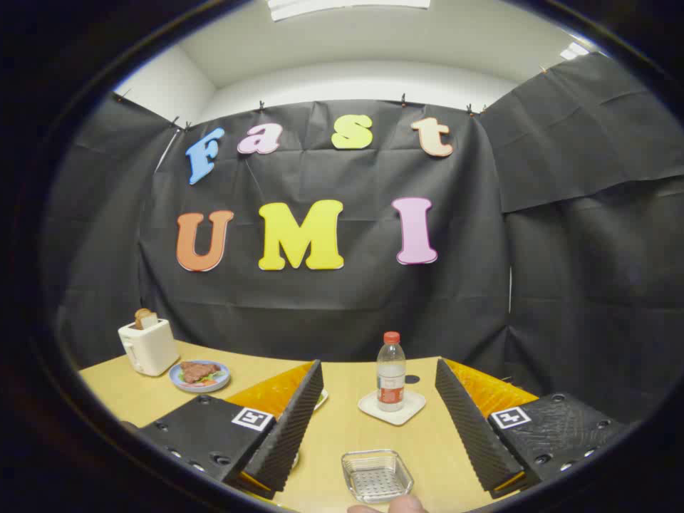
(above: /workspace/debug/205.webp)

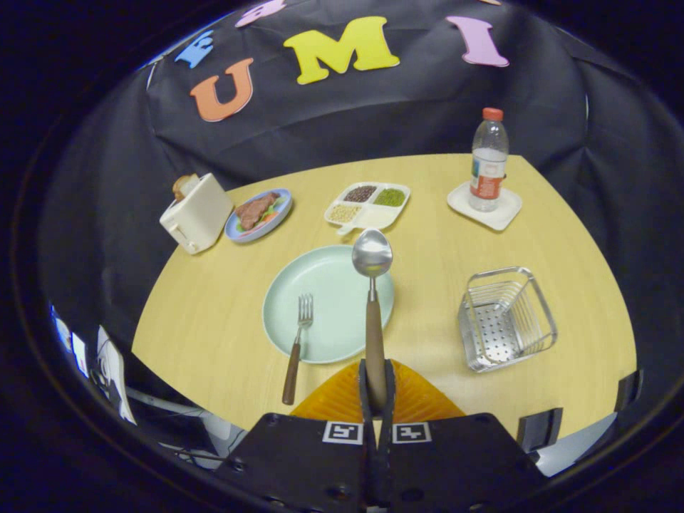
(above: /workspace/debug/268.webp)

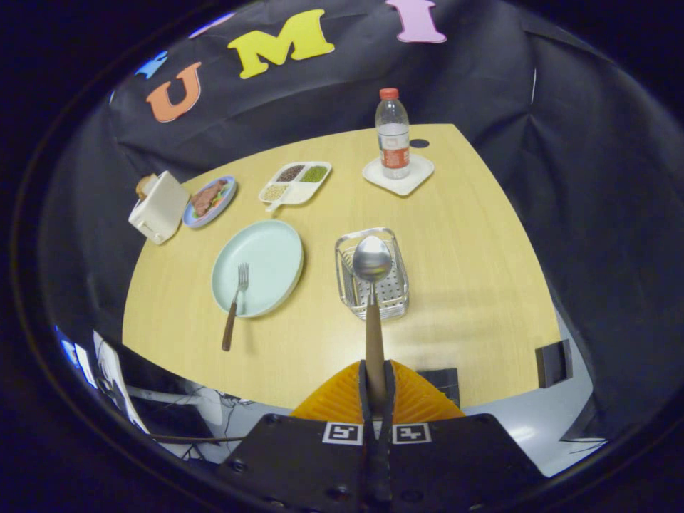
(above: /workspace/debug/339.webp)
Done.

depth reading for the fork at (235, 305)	0.352 meters
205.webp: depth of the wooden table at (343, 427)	0.340 meters
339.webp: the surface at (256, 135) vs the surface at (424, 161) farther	The surface at (256, 135)
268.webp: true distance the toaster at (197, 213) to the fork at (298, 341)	0.467 meters
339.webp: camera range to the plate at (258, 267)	0.422 meters
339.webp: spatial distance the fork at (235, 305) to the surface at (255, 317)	0.043 meters
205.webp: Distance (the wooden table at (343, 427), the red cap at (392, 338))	0.254 meters
